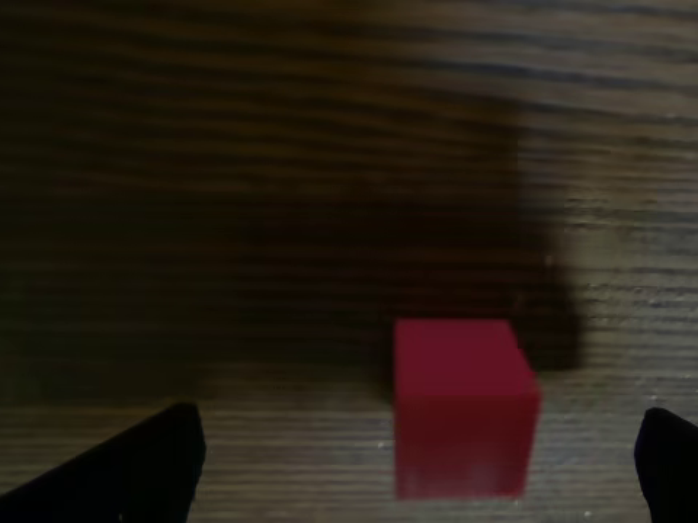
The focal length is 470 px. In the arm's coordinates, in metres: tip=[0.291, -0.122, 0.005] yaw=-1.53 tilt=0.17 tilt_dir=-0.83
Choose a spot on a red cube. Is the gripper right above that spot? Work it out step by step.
Red cube: at (464, 407)
Going straight down, the gripper lands at: (415, 436)
Gap right in the picture ≈ 0.009 m
Gap up in the picture ≈ 0.014 m
Picture right, in the arm's axes = (cos(yaw), sin(yaw)) = (cos(-1.53), sin(-1.53)) = (0.041, -0.999)
Picture up, in the arm's axes = (-sin(yaw), cos(yaw)) = (0.999, 0.041)
Move = gap right * picture right + gap up * picture up = 0.009 * (0.041, -0.999) + 0.014 * (0.999, 0.041) = (0.014, -0.008) m
Goal = tip + move = (0.291, -0.122) + (0.014, -0.008) = (0.305, -0.130) m
Distance to move = sqrt(0.014^2 + (-0.008)^2) = 0.016 m
Lined up (within 0.02 m)? 0.016 < 0.02, so yes
